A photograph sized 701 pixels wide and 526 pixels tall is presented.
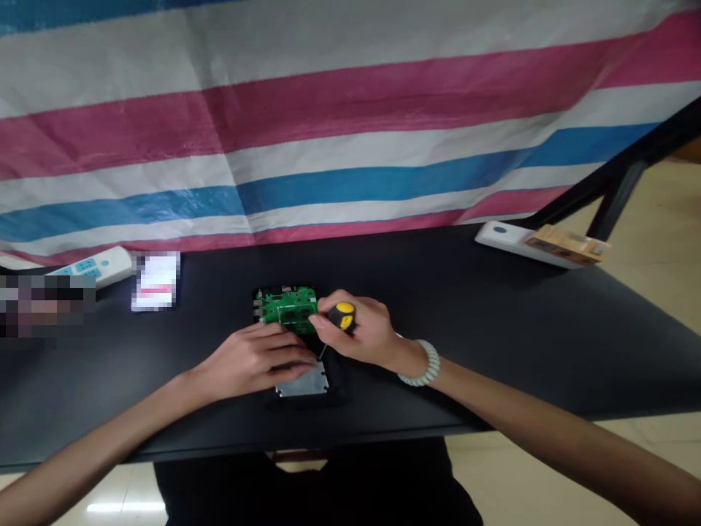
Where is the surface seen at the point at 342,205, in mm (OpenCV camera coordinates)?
(-17, -131, 411)

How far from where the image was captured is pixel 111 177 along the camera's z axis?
0.705 ft

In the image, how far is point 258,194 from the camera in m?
0.333

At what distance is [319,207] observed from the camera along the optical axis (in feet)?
1.322

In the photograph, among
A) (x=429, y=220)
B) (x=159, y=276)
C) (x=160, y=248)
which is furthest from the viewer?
(x=429, y=220)

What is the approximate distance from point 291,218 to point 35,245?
0.486m

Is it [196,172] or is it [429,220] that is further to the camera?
[429,220]

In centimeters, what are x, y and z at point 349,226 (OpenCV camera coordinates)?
(-0.6, -9.5, 47.6)

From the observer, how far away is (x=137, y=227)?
31.4 centimetres

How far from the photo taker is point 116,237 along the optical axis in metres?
0.318

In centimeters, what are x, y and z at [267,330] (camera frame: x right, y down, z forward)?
(-9.9, 10.9, 26.5)

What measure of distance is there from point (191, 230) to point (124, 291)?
0.638ft

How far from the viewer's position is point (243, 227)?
0.385 m

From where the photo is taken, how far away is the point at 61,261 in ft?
1.039

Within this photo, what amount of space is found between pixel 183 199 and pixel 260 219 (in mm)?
133

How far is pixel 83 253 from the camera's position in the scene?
0.315 metres

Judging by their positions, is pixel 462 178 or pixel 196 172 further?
pixel 462 178

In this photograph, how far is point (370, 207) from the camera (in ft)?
1.402

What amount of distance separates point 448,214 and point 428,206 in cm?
8.1

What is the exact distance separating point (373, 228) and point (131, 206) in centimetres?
43.9

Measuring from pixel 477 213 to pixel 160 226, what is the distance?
0.639 meters

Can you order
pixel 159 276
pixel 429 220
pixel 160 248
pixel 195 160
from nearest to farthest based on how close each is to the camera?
pixel 195 160 → pixel 159 276 → pixel 160 248 → pixel 429 220

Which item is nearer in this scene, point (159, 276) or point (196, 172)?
point (196, 172)
